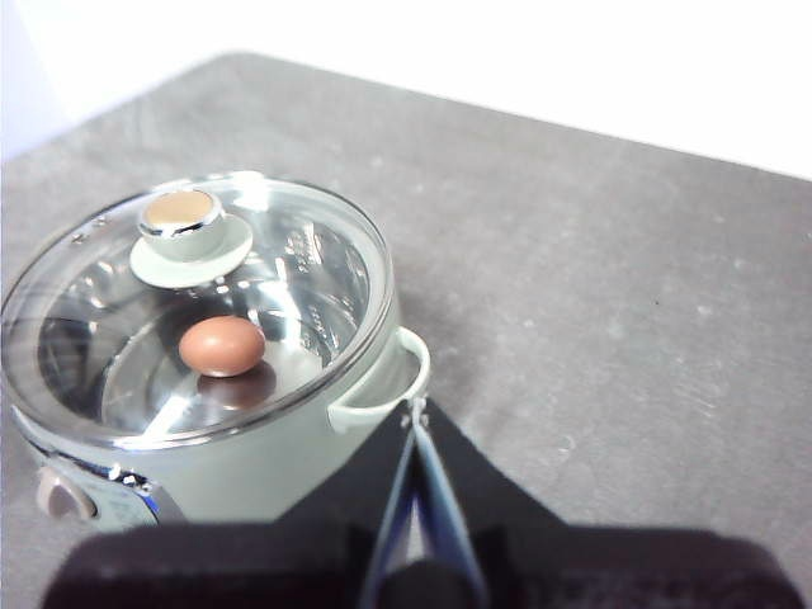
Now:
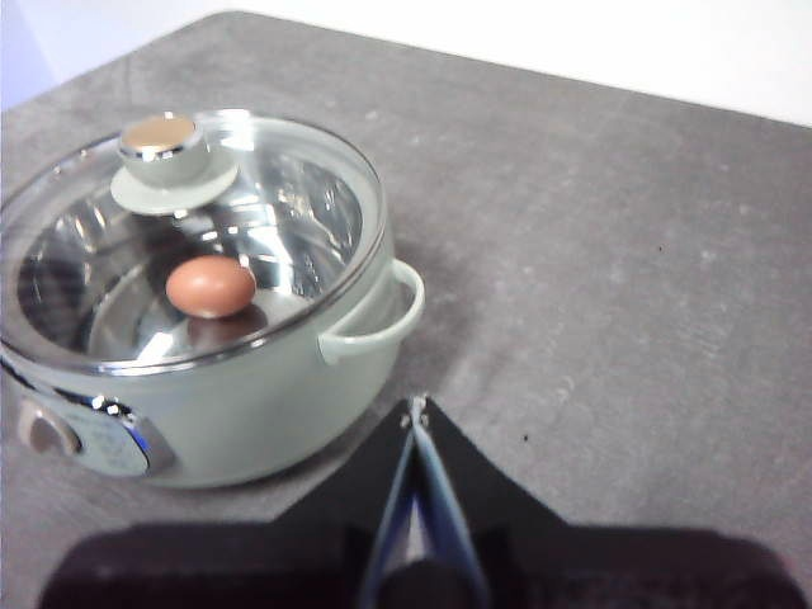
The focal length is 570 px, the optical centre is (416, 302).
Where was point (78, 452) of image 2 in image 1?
[93, 517]
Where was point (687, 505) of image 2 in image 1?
hidden
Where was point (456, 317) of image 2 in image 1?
[459, 372]
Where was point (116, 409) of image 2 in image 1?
[132, 479]
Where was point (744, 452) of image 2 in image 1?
[740, 514]
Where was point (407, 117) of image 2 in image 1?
[411, 164]
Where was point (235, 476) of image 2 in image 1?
hidden
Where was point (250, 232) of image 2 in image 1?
[260, 286]
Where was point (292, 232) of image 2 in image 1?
[301, 287]
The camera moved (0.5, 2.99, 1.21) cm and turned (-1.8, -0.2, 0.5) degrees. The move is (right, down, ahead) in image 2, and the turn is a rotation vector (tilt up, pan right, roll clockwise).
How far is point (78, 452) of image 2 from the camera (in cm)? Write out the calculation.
In image 1: (93, 517)
Lens distortion: small
Without the rotation = (93, 517) rotated by (1.8, 0.2, -0.5) degrees = (101, 499)
Parallax in y = 499 - 452 = 47 px
Pixels from centre = 499 - 302 = 197 px
Depth = (focal length * move down - pixels from centre * move ahead) / parallax = (570 * 2.99 - 197 * 1.21) / 47 = (1704.3 - 238.37) / 47 = 1465.93 / 47 = 31.2 cm
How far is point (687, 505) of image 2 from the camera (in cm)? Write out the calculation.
In image 1: hidden, so can't triangulate
Depth ~ 35.3 cm
